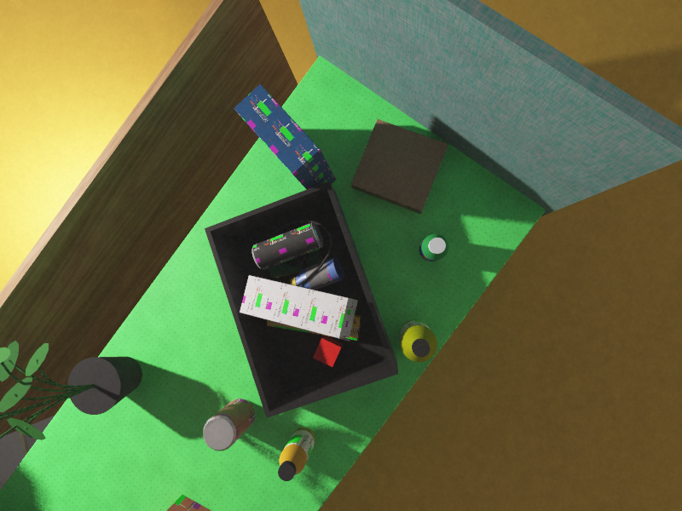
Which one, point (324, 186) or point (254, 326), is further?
point (254, 326)

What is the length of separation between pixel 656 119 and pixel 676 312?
1.28 meters

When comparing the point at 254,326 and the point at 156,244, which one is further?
the point at 156,244

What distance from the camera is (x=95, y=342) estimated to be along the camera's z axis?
4.298 feet

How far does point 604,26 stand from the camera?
150.1 centimetres

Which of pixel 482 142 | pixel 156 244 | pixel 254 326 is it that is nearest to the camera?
pixel 482 142

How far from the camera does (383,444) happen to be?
150.7 cm

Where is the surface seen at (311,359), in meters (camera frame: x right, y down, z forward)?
(-0.063, 0.223, 0.907)

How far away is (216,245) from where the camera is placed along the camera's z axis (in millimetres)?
828

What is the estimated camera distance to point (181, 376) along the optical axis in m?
0.94

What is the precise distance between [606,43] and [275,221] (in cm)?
139.4

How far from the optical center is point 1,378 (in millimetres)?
749

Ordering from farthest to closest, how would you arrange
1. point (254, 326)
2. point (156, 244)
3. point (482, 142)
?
point (156, 244)
point (254, 326)
point (482, 142)

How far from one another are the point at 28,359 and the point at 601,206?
70.52 inches

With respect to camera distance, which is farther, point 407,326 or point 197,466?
point 197,466

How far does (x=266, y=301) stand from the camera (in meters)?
0.79

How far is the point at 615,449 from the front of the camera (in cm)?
142.3

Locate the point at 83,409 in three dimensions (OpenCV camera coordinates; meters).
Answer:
(-0.515, 0.308, 0.851)

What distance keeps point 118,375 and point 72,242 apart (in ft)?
1.04

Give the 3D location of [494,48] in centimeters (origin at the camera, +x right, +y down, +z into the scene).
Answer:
(19.0, -25.7, 52.6)

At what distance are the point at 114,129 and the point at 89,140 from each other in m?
0.11

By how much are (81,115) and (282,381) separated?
1.47m

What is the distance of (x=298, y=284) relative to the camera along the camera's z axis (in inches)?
33.35
